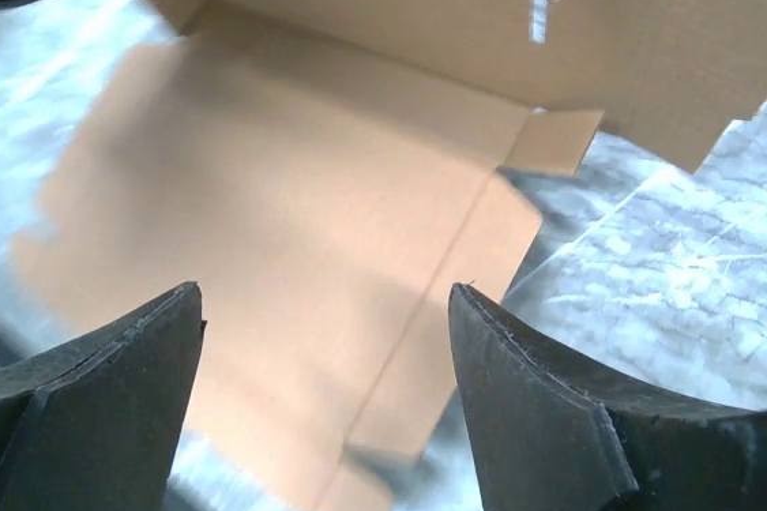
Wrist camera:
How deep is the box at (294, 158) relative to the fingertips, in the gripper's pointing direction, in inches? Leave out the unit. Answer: 4.5
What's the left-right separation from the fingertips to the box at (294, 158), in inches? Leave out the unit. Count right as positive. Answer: -0.7
